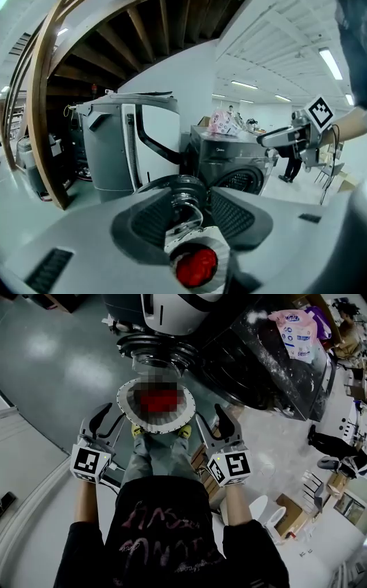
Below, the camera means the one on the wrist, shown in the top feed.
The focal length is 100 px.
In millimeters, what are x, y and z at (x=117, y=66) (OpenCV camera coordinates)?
(-983, -1143, 1119)

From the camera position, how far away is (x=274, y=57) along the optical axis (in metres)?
1.39

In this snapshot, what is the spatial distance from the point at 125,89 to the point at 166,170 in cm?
171.4

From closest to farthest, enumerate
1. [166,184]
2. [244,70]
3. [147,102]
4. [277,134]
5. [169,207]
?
[169,207]
[277,134]
[166,184]
[147,102]
[244,70]

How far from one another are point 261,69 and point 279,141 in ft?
11.66

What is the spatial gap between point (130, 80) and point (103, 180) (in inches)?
66.38

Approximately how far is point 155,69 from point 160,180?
1.84m

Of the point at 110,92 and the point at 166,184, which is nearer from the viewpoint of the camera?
the point at 166,184

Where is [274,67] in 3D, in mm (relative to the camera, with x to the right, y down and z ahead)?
(2504, -2120, 1765)

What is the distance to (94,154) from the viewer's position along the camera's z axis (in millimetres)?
562

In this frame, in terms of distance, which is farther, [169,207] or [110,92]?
[110,92]

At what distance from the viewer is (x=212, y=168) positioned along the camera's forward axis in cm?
60.1

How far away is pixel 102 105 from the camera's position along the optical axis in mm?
480

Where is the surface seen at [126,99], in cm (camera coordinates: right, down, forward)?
(-33.5, -26.7, 52.4)

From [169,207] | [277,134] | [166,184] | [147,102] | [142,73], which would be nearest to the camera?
[169,207]

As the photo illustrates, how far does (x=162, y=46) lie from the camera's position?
3.645ft

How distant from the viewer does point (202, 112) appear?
74.42 inches

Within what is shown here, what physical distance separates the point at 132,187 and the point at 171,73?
69.90 inches

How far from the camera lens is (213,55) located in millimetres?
1485

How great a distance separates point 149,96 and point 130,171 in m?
0.49

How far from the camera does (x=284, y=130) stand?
0.17m

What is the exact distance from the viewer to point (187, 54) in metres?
1.43

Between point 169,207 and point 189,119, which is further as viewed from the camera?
point 189,119
